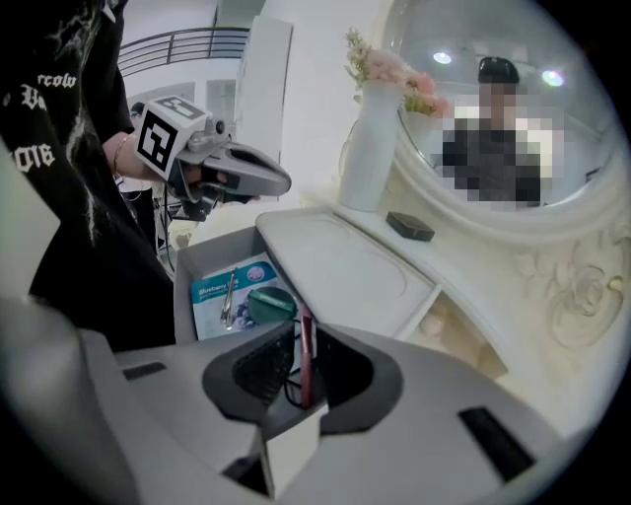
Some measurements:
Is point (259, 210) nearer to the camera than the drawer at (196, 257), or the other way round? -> Closer: the drawer at (196, 257)
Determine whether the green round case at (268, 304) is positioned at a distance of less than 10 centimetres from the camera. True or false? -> false
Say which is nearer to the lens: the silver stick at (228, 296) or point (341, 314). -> Point (341, 314) is closer to the camera.
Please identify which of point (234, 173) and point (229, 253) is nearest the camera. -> Point (234, 173) sits closer.
